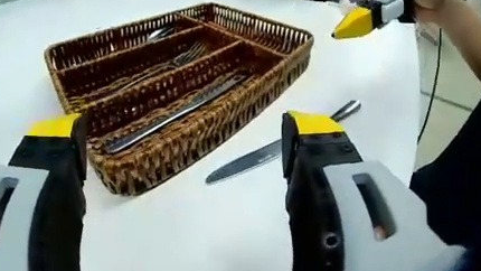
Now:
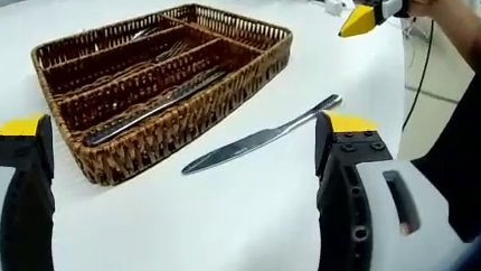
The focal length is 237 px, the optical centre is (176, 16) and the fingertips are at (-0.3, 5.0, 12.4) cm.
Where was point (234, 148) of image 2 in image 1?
[258, 155]
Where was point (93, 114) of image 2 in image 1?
[111, 120]
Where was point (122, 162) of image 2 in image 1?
[145, 172]
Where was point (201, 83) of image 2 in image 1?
[222, 87]
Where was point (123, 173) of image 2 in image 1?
[145, 183]
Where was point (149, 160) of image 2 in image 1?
[172, 169]
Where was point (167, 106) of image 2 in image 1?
[189, 112]
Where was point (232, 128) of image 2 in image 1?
[255, 134]
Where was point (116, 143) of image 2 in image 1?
[142, 154]
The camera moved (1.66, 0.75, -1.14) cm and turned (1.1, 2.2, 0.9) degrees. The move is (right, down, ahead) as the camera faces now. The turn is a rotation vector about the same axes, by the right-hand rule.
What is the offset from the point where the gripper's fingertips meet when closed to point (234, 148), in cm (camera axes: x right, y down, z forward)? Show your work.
In image 1: (258, 155)
Lens distortion: too large to triangulate
Depth ≈ 20.6 cm
Right of the camera ≈ 5.9 cm
Down from the camera ≈ 13.2 cm
From the fingertips = (right, down, depth) − fingertips = (5.9, 13.2, 20.6) − (-0.3, 5.0, 12.4) = (6.2, 8.2, 8.2) cm
Between the fingers? no
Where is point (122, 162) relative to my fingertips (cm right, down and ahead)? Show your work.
In image 1: (145, 172)
Lens distortion: too large to triangulate
Depth ≈ 16.5 cm
Right of the camera ≈ -4.4 cm
Down from the camera ≈ 12.0 cm
From the fingertips = (right, down, depth) − fingertips = (-4.4, 12.0, 16.5) − (-0.3, 5.0, 12.4) = (-4.1, 7.0, 4.1) cm
Between the fingers? no
